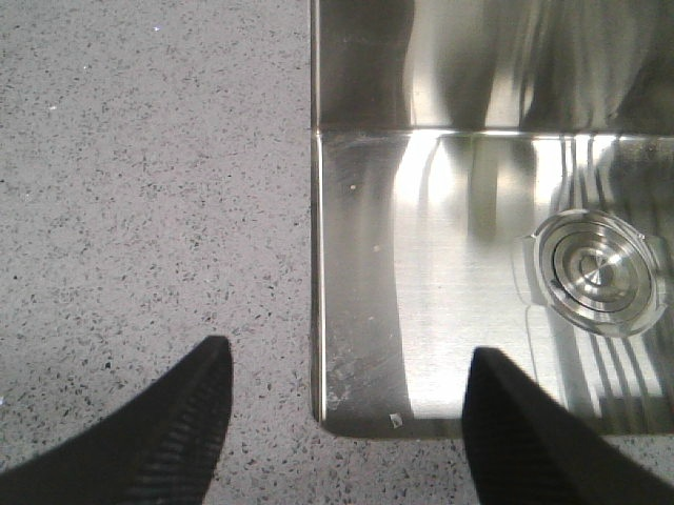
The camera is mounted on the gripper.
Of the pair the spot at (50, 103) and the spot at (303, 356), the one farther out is the spot at (50, 103).
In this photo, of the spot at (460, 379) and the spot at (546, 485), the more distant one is the spot at (460, 379).
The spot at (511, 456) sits 9.2 centimetres from the camera.
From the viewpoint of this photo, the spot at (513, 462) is 9.2 centimetres away.
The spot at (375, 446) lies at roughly 23.5 centimetres from the camera.
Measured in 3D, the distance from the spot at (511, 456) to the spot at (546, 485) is 1.3 centimetres.
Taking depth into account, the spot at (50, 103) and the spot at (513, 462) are 31.0 centimetres apart.
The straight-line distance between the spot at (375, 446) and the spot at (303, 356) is 5.2 centimetres.
